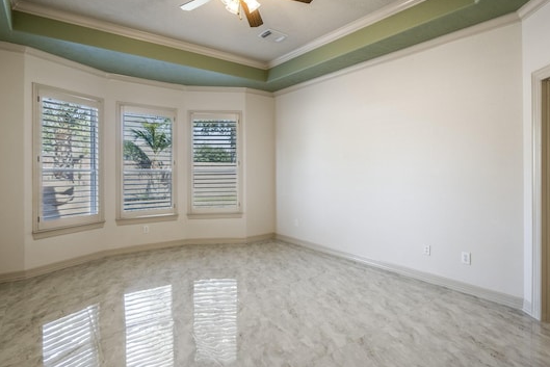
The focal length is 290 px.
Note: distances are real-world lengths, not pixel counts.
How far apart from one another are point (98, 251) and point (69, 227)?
1.93ft

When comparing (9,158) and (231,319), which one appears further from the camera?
(9,158)

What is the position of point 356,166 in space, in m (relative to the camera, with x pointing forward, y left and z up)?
(4.31, -1.20, 0.24)

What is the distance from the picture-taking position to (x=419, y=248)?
11.7 ft

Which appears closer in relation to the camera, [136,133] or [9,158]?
[9,158]

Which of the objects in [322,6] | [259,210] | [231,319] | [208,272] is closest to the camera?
[231,319]

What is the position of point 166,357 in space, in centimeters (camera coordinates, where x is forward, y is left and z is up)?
(213, 77, -124)

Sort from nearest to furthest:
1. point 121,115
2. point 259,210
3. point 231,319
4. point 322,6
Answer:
point 231,319 < point 322,6 < point 121,115 < point 259,210

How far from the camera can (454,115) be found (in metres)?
3.23

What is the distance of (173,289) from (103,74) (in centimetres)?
339

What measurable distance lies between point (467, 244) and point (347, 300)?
1441mm

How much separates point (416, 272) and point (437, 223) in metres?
0.68

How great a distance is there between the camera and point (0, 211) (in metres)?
3.56

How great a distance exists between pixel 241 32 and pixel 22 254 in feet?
12.8

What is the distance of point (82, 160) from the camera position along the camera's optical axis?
14.1 ft

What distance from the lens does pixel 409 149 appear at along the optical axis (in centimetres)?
366

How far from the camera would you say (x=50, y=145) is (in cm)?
396

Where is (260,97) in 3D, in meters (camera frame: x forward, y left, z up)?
(5.63, 0.27, 1.65)

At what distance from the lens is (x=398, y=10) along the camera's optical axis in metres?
3.23

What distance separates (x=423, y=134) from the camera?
3.51 metres

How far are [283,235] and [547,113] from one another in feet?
13.6

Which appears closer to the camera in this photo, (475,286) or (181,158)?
(475,286)

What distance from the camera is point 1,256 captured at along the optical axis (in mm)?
3586
